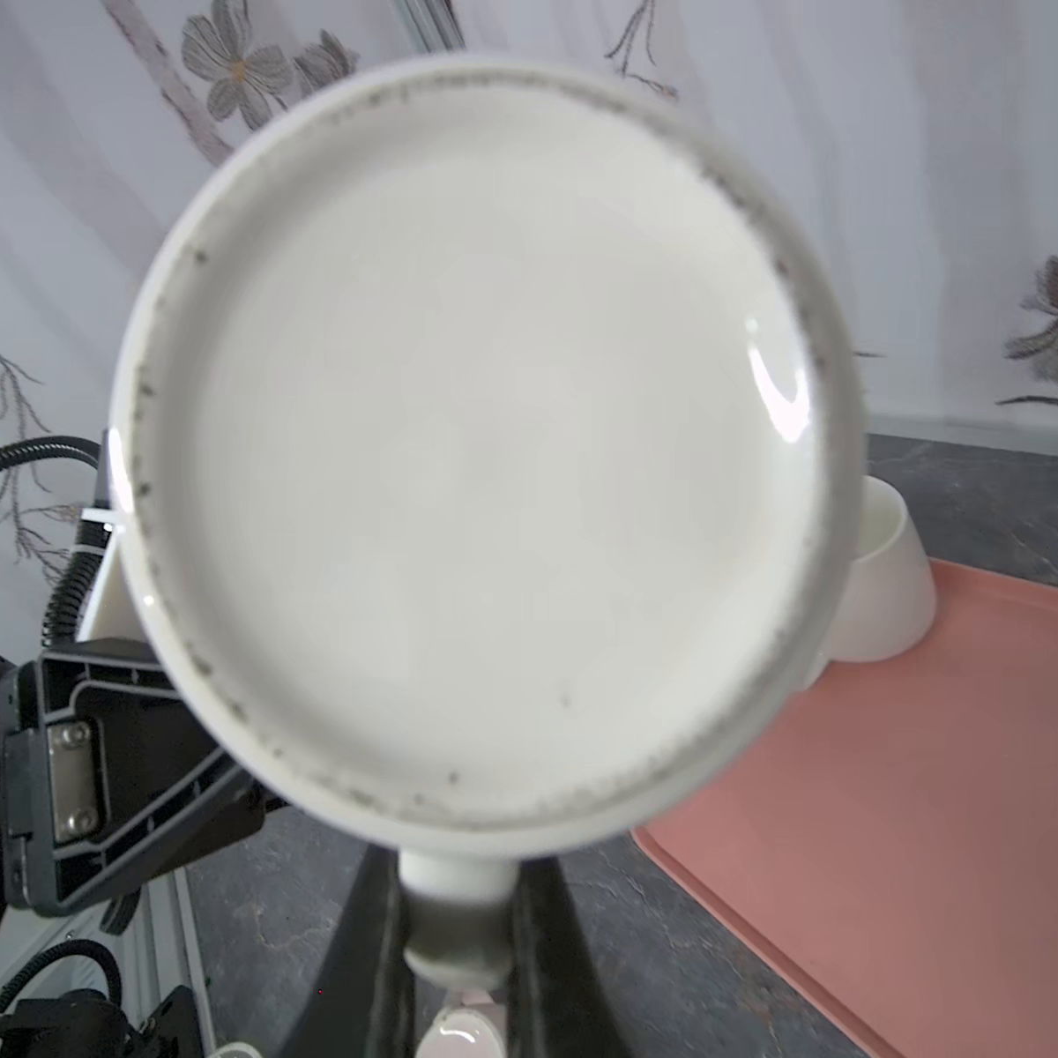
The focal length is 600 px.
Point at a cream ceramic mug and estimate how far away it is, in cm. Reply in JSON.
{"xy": [486, 446], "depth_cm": 6.4}
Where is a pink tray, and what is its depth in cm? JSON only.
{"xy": [986, 843], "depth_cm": 30.3}
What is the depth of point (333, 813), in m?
0.07
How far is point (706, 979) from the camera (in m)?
0.33
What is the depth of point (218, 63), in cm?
56.3
